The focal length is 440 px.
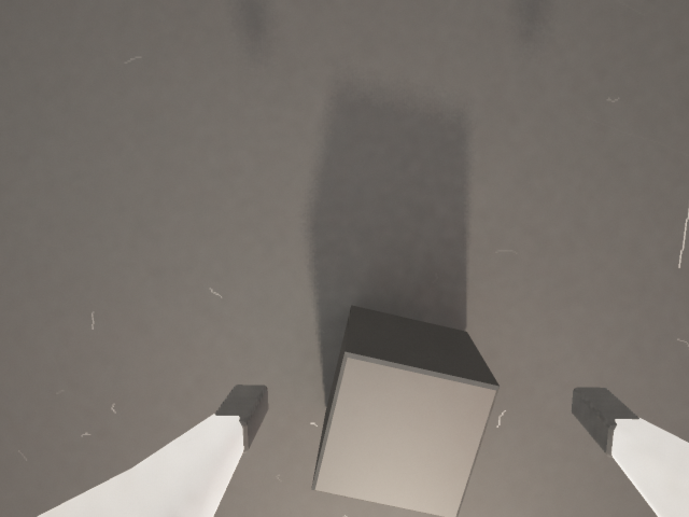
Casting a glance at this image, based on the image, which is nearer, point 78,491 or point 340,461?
point 340,461

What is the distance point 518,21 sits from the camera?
143mm

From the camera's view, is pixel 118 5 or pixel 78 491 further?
pixel 78 491

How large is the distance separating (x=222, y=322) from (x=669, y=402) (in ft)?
0.582

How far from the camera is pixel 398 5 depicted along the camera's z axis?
145 mm

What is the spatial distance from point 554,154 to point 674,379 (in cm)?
10.1

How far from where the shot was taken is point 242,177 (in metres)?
0.159

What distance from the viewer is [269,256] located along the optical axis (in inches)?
6.46

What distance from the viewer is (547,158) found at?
15.1 cm

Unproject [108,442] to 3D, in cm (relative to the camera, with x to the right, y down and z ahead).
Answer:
(-9.4, 7.4, 18.3)

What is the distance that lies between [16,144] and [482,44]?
0.540 ft

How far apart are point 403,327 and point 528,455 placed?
0.080m

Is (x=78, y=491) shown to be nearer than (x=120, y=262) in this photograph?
No

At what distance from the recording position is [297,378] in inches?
6.82

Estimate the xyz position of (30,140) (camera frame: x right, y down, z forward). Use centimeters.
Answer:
(-10.9, -4.1, 16.1)

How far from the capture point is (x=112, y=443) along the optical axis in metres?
0.183

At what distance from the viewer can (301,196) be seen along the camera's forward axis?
159 mm

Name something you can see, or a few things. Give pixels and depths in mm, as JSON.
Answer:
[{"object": "cube", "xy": [404, 414], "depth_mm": 124}]
